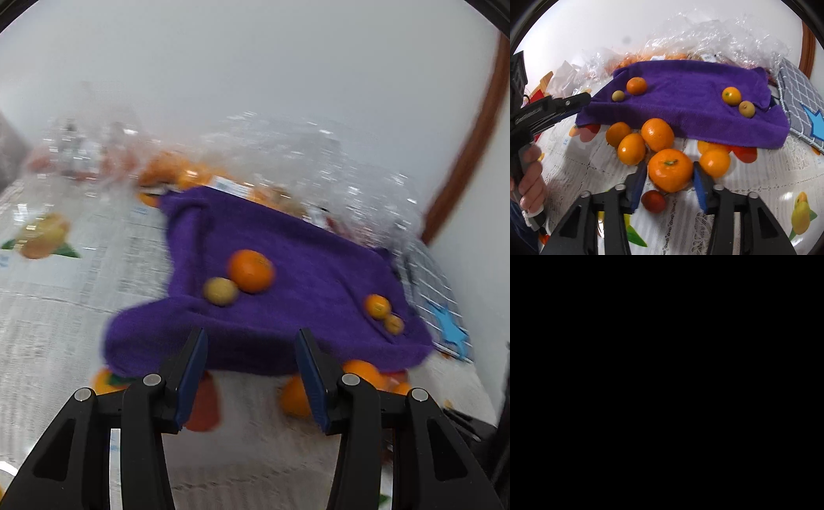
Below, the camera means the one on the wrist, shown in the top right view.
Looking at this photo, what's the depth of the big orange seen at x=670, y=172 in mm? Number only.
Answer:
96
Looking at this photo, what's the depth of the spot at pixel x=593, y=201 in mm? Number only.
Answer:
61
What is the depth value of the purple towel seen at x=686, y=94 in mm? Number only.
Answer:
215
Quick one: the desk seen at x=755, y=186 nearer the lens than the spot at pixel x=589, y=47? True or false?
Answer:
True.
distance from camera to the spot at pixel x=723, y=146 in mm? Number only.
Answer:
140
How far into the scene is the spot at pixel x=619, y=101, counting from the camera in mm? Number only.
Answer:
219
